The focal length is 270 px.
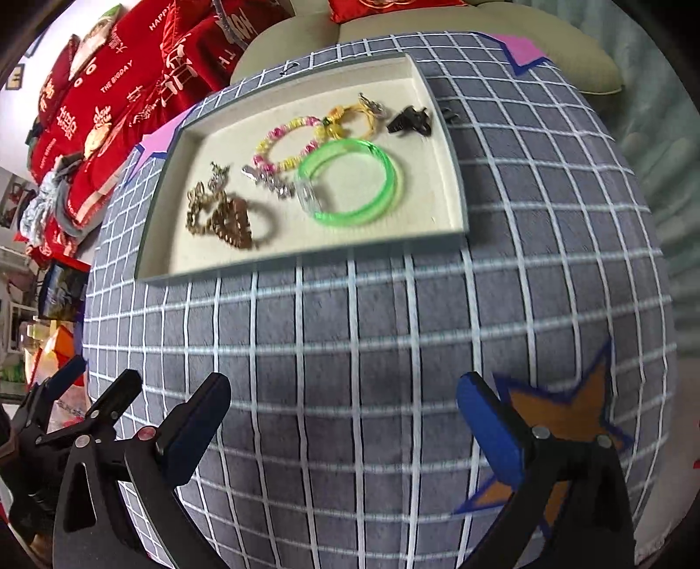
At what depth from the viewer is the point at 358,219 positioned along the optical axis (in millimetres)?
177

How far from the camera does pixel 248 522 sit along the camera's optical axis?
0.545 ft

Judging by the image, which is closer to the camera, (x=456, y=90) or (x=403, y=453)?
(x=403, y=453)

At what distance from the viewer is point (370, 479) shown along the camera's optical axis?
0.15m

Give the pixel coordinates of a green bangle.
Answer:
(350, 184)

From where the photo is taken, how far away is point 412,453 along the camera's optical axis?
14.8 centimetres

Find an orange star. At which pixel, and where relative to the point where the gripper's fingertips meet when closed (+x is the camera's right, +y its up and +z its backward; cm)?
[556,420], offset (14.1, -4.4, 0.6)

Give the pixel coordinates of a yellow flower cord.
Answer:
(350,116)

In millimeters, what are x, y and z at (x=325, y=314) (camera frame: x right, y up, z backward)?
(-12, -10, -181)

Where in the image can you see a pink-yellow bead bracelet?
(285, 145)

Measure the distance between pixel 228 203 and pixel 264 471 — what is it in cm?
22.5

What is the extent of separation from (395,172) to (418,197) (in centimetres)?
2.5

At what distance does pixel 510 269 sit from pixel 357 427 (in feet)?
0.47

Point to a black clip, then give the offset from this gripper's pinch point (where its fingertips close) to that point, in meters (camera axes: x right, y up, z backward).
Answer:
(409, 122), offset (0.052, 0.179, -0.050)

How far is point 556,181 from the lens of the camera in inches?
5.91

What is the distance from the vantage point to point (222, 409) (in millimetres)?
99

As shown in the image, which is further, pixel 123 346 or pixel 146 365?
pixel 123 346

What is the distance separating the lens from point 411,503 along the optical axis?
5.49 inches

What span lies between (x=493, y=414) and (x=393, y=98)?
0.26 meters

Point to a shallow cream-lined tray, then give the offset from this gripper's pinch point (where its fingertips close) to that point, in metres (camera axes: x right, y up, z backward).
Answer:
(430, 164), offset (0.066, 0.139, -0.050)

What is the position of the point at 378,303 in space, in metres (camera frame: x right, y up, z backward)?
(0.023, -0.003, -0.172)

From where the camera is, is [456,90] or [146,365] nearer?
[456,90]

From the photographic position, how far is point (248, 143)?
0.24 meters
